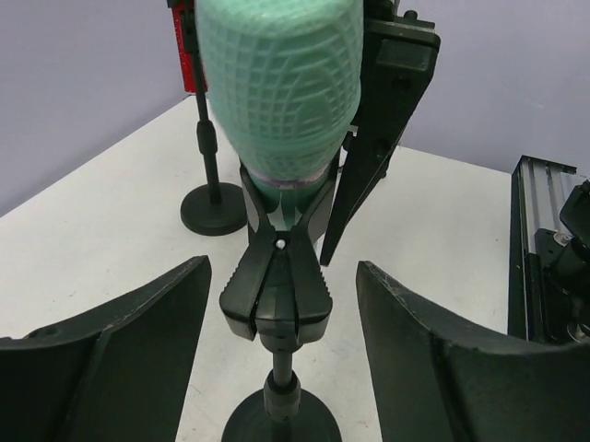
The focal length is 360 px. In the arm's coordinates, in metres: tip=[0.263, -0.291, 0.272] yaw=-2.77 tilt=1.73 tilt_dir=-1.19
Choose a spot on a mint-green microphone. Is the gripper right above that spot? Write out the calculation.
Mint-green microphone: pixel (281, 59)
Going straight down, the gripper lands at: (280, 266)
Offset right in the image ≈ 0.000 m
Offset up in the image ≈ -0.016 m, ignoring height (the point only appears above the landing spot because of the viewpoint)
Image right, in the arm's axes = (cos(yaw), sin(yaw)) = (cos(-2.77), sin(-2.77)) = (-0.932, -0.363)
Image up, in the arm's axes = (-sin(yaw), cos(yaw)) = (0.363, -0.932)
Move = offset right × image right + offset up × image up = 0.000 × (-0.932, -0.363) + (-0.016) × (0.363, -0.932) = (-0.006, 0.015) m
Goal = tip + move = (0.263, -0.291) + (-0.006, 0.015) = (0.257, -0.276) m
Distance to move = √((-0.006)² + 0.015²) = 0.016 m
Lined up (within 0.02 m)? 0.016 < 0.02, so yes
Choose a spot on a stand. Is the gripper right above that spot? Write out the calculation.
Stand: pixel (214, 209)
Going straight down, the gripper lands at: (280, 266)
Offset right in the image ≈ -0.112 m
Offset up in the image ≈ 0.316 m
Image right, in the arm's axes = (cos(yaw), sin(yaw)) = (cos(-2.77), sin(-2.77)) = (-0.932, -0.363)
Image up, in the arm's axes = (-sin(yaw), cos(yaw)) = (0.363, -0.932)
Move = offset right × image right + offset up × image up = -0.112 × (-0.932, -0.363) + 0.316 × (0.363, -0.932) = (0.219, -0.254) m
Goal = tip + move = (0.263, -0.291) + (0.219, -0.254) = (0.482, -0.545) m
Distance to move = √(0.219² + (-0.254)²) = 0.335 m
Lined up (within 0.02 m)? 0.335 ≥ 0.02, so no
